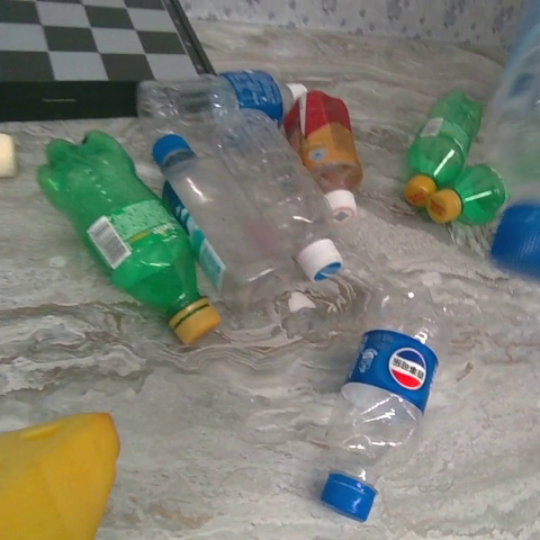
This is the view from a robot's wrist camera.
(1) Is the width of the green bottle at column 89, row 179 shorter than 23 mm? Write 1 for yes and 0 for no.
Solution: 0
(2) In relation to the green bottle at column 89, row 179, is the orange-brown bottle at column 318, row 129 right or left in the image?
Solution: right
(3) Which direction, right or left, gets the blue label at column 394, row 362 over to the green bottle at column 89, row 179?
Solution: left
(4) In screen terms, is the orange-brown bottle at column 318, row 129 up or down from the blue label?
Solution: up
(5) which way does the blue label move in the image to get to the green bottle at column 89, row 179, up or down?
Solution: up
